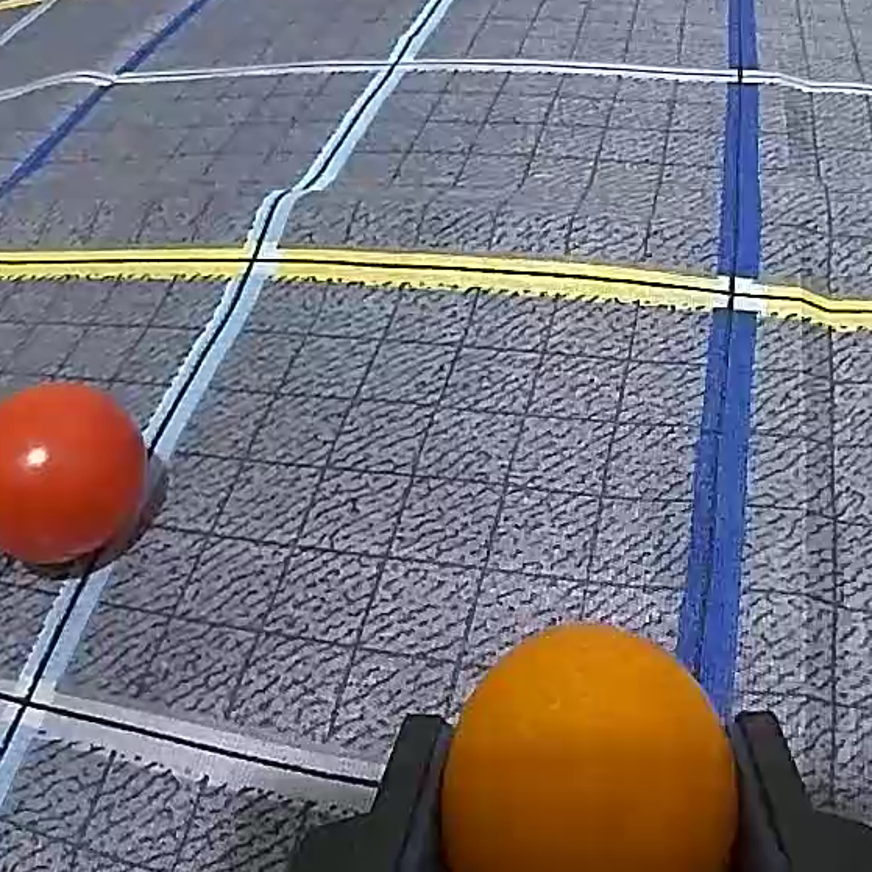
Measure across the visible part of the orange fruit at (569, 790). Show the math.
Real size ≈ 3.1 cm
Endpoints: (442, 790), (735, 790)
Size in the image = 735 - 442 = 293 px
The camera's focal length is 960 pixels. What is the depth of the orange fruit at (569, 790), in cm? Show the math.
Depth = focal length · real size / size in the image = 960 · 3.1 / 293 = 10.2 cm
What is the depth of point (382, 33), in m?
0.283
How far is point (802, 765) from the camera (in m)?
0.126
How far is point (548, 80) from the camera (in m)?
0.254
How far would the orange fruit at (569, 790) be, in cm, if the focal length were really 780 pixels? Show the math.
Depth = focal length · real size / size in the image = 780 · 3.1 / 293 = 8.3 cm
